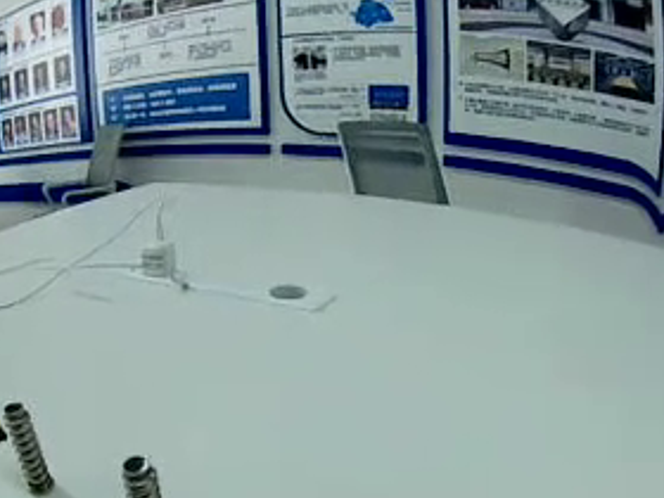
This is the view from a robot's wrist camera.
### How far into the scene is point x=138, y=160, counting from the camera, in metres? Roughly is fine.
About 2.76 m.

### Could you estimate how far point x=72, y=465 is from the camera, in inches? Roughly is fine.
About 10 in.

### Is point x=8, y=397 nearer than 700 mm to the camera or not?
Yep.

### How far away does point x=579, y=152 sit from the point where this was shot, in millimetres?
About 1908 mm.

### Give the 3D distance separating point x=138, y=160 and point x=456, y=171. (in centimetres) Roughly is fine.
About 178 cm.

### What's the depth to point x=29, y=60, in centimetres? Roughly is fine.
About 285 cm.

